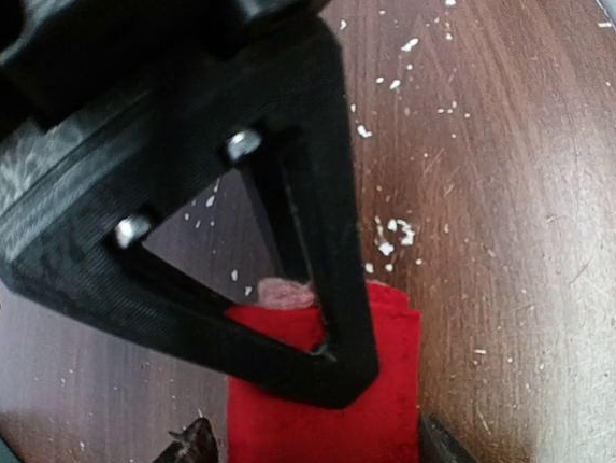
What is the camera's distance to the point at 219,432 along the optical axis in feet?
0.406

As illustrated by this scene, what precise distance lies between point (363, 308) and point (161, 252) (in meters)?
0.127

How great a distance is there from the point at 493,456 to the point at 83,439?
0.219 meters

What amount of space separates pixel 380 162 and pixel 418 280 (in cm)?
4.5

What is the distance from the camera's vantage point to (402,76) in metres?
0.132

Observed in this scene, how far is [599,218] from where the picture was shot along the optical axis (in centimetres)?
8.4

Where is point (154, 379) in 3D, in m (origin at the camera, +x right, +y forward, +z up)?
(-0.072, 0.148, -0.068)

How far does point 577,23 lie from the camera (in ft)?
0.332

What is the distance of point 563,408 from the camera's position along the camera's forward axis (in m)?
0.074

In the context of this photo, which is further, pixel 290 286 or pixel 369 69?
pixel 369 69

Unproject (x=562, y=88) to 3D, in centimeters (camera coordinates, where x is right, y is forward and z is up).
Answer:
(8.9, 9.9, 5.2)

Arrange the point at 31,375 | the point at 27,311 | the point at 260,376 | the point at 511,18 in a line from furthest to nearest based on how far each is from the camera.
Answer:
1. the point at 27,311
2. the point at 31,375
3. the point at 511,18
4. the point at 260,376

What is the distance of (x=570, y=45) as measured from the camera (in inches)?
3.98

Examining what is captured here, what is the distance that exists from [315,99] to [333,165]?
12 mm

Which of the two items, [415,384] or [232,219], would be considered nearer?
[415,384]

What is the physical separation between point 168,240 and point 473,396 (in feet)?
0.484

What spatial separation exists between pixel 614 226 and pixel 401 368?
0.077m

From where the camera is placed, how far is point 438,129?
118 mm

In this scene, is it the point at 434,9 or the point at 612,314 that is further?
the point at 434,9

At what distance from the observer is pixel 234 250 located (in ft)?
0.478

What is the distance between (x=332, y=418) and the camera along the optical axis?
7.5 cm

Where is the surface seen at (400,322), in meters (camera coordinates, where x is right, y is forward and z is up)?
(0.023, 0.086, -0.023)

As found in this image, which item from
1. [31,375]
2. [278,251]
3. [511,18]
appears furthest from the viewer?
[31,375]
